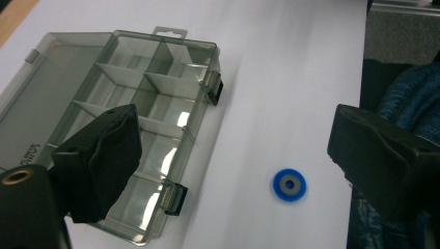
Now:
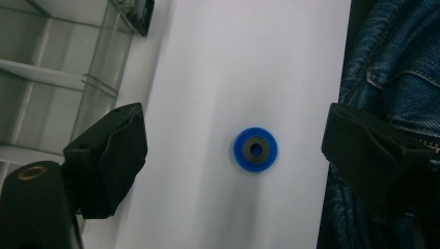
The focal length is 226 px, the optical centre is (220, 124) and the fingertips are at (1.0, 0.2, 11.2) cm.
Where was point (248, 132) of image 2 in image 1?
[283, 171]
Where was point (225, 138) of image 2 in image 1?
[266, 175]
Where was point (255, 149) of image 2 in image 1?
[289, 184]
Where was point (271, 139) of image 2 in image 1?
[301, 177]
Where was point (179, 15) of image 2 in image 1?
[238, 92]
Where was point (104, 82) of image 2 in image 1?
[191, 133]
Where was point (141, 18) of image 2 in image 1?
[216, 94]
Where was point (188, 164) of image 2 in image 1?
[238, 193]
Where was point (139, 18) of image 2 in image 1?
[215, 94]
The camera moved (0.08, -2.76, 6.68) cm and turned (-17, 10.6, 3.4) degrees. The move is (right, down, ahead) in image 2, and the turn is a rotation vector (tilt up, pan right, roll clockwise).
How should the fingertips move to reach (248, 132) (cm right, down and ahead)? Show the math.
Match in image 1: (283, 171)
Lens distortion: small
Without the rotation = (283, 171) rotated by (17, -10.6, -3.4) degrees = (239, 100)
Disparity in y = 100 - 132 = -32 px
Pixels from centre = 100 - 124 = -24 px
Depth = (focal length · move down - pixels from centre · move ahead) / disparity = (226 · (-2.76) - (-24) · 6.68) / (-32) = (-623.76 - (-160.32)) / (-32) = -463.44 / (-32) = 14.5 cm
Right of the camera = (x - centre x) · depth / focal length = (248 - 220) · 14.5 / 226 = 1.8 cm
Down from the camera = (y - centre y) · depth / focal length = (132 - 124) · 14.5 / 226 = 0.5 cm
Offset = (right, down, depth) - fingertips = (1.8, 0.5, 14.5) - (1.0, 0.2, 11.2) = (0.8, 0.3, 3.3) cm
Is that point where the fingertips would close? no
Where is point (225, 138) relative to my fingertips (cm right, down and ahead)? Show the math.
Match in image 1: (266, 175)
Lens distortion: small
Without the rotation = (266, 175) rotated by (17, -10.6, -3.4) degrees = (224, 105)
Disparity in y = 105 - 138 = -33 px
Pixels from centre = 105 - 124 = -19 px
Depth = (focal length · move down - pixels from centre · move ahead) / disparity = (226 · (-2.76) - (-19) · 6.68) / (-33) = (-623.76 - (-126.92)) / (-33) = -496.84 / (-33) = 15.1 cm
Right of the camera = (x - centre x) · depth / focal length = (225 - 220) · 15.1 / 226 = 0.3 cm
Down from the camera = (y - centre y) · depth / focal length = (138 - 124) · 15.1 / 226 = 0.9 cm
Offset = (right, down, depth) - fingertips = (0.3, 0.9, 15.1) - (1.0, 0.2, 11.2) = (-0.7, 0.7, 3.9) cm
Is that point where the fingertips would close? no
